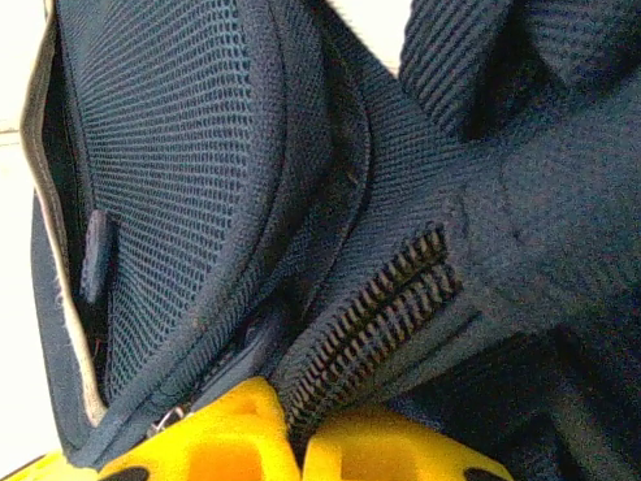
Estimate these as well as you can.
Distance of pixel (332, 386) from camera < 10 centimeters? Yes.
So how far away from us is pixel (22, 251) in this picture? 68.8 centimeters.
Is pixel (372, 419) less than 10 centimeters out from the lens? Yes.
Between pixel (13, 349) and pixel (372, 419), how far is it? 71.3 centimeters.
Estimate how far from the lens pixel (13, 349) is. 65.1 centimeters.
